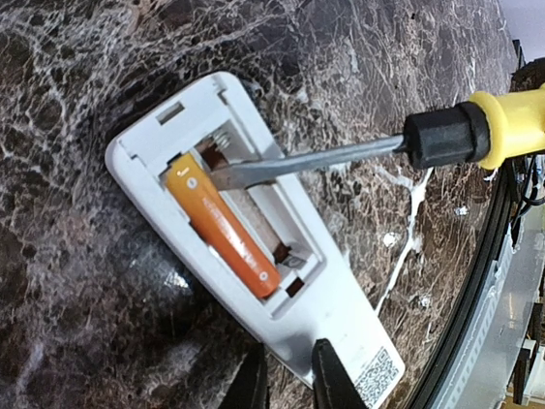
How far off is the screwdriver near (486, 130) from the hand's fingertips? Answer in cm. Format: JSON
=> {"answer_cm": 8.2}
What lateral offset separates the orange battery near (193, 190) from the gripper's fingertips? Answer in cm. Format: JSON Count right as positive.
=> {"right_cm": -2.3}
